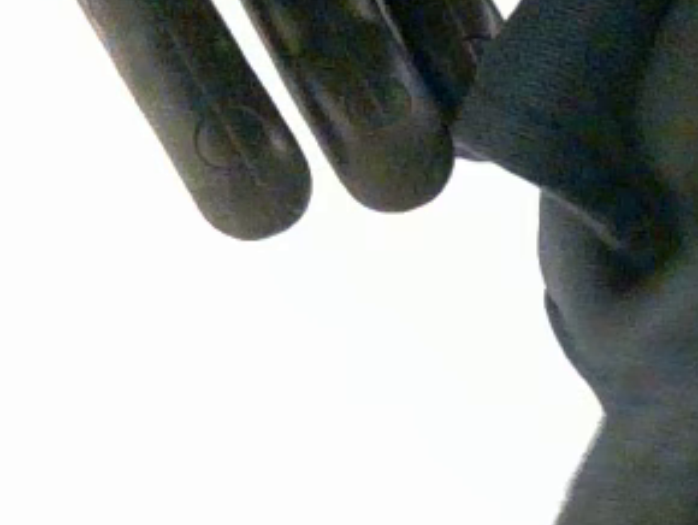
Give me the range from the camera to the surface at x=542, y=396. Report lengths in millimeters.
438mm
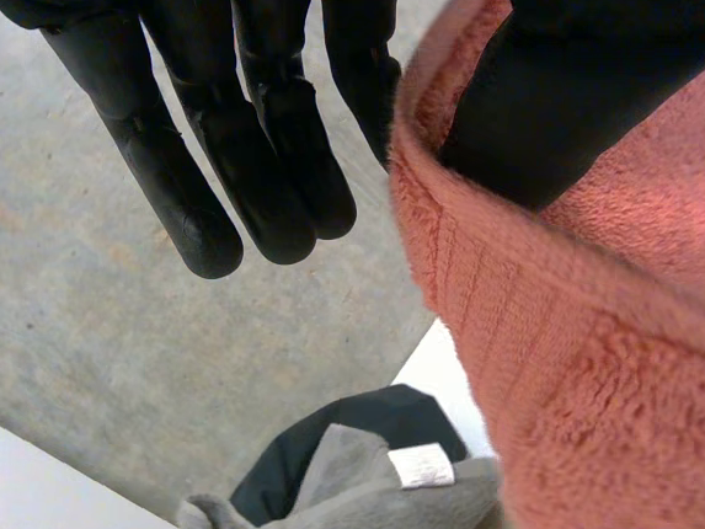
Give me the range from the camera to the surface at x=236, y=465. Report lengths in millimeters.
703mm
